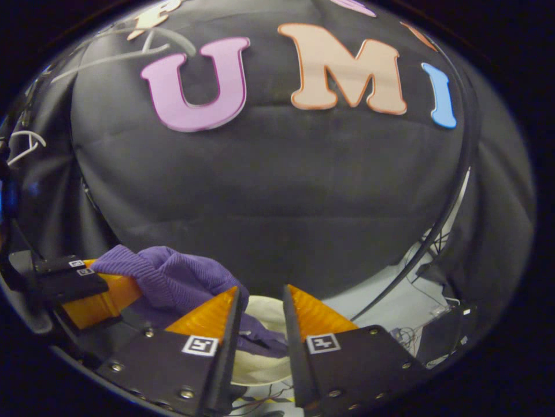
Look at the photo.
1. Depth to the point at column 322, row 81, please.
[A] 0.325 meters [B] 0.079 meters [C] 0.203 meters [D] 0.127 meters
A
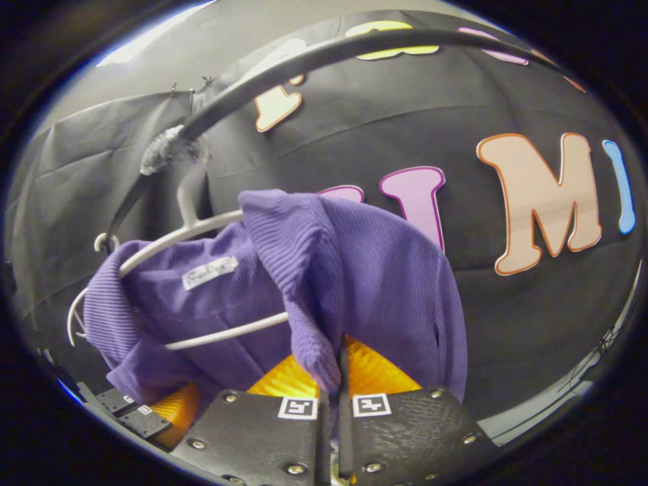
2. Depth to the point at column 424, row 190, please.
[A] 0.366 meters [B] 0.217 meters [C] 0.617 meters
A
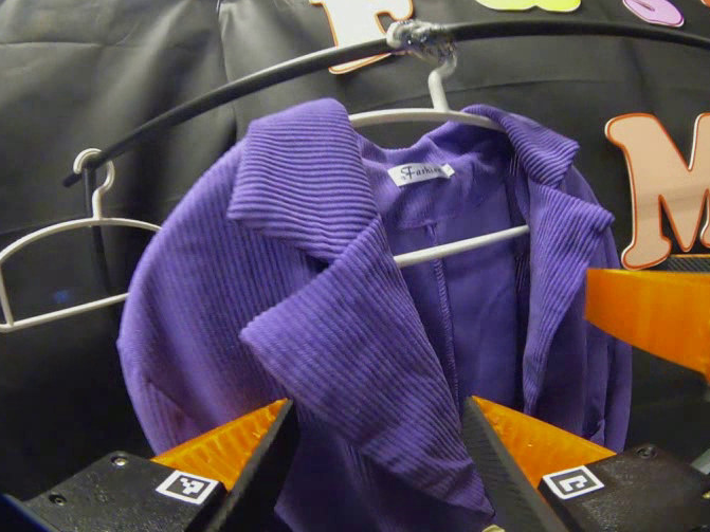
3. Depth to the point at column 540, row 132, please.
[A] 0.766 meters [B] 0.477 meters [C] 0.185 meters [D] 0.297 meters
C
